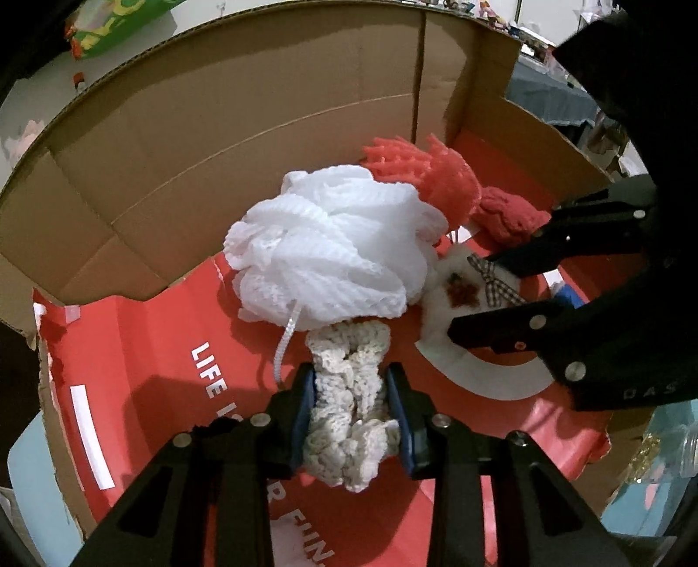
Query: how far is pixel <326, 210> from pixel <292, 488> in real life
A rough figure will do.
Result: approx. 12 centimetres
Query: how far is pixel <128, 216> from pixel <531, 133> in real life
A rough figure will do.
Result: approx. 27 centimetres
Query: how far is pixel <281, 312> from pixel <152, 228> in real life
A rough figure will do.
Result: approx. 10 centimetres
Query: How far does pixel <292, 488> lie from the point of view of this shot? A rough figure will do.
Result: approx. 10 centimetres
